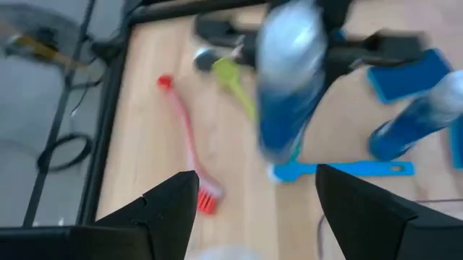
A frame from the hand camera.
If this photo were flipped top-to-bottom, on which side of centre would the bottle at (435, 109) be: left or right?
right

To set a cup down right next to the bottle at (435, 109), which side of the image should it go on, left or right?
right

